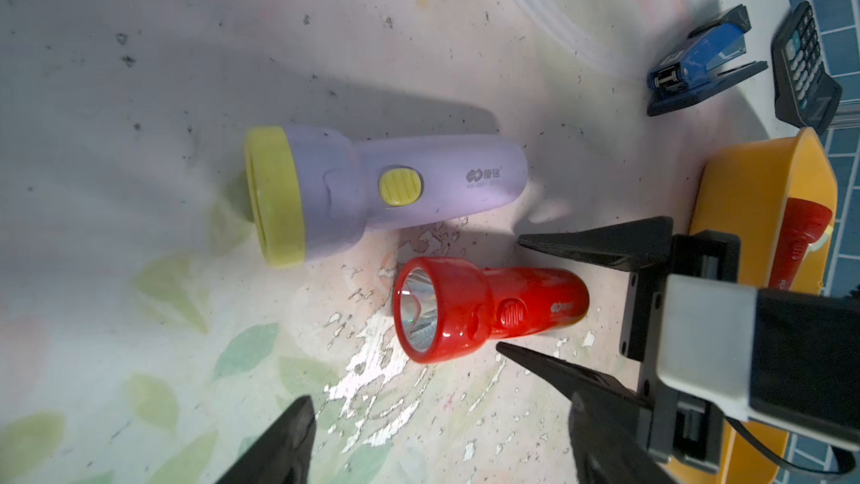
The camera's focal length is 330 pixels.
For the fingertips to meet the stapler seen at (686,79), what sideways, vertical and forward/back shift is required?
Answer:
Right 19.3 cm, up 6.1 cm and forward 21.2 cm.
How far ahead of your fingertips is the red flashlight seen at (460,305), counting only the way the gripper faces?
Answer:
Approximately 4.6 cm.
Left/right offset of the red flashlight seen at (460,305) with respect to the end effector?
Answer:
Right 0.8 cm.
